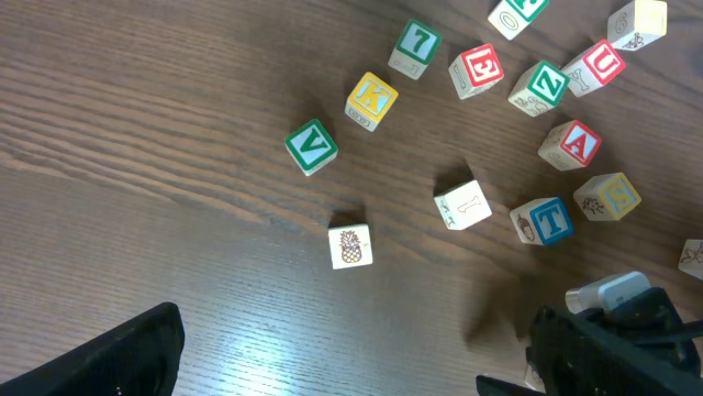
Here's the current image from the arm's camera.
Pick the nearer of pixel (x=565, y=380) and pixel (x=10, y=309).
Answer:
pixel (x=565, y=380)
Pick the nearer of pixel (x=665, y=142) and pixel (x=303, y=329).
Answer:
pixel (x=303, y=329)
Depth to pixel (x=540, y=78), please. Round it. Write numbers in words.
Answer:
twenty-nine centimetres
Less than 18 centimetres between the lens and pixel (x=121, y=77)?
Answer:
no
